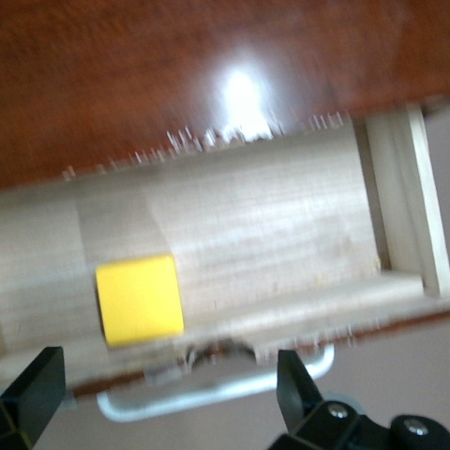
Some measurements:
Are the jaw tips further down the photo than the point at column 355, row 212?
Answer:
yes
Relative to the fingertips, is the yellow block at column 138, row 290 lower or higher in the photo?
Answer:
higher
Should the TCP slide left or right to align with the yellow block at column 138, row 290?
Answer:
left
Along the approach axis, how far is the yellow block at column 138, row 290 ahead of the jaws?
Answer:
0.066 m
